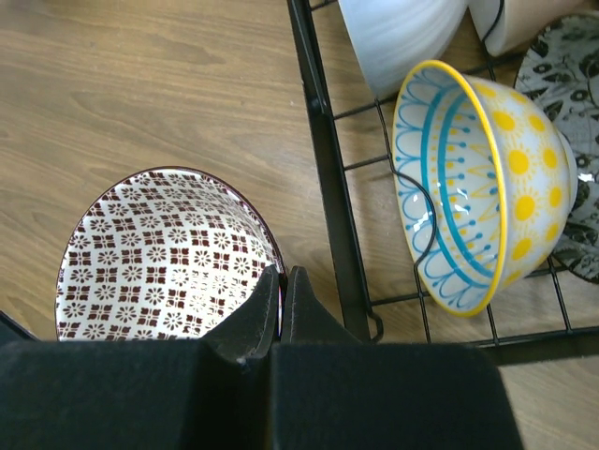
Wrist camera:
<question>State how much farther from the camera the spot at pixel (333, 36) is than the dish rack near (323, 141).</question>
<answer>7.0 centimeters</answer>
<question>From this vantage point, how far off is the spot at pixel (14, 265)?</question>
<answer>39.5 centimeters</answer>
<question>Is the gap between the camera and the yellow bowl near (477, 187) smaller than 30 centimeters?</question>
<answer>yep</answer>
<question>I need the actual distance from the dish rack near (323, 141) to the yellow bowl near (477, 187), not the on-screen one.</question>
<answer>9.4 centimeters</answer>
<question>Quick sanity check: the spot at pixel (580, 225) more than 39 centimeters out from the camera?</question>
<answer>nope</answer>
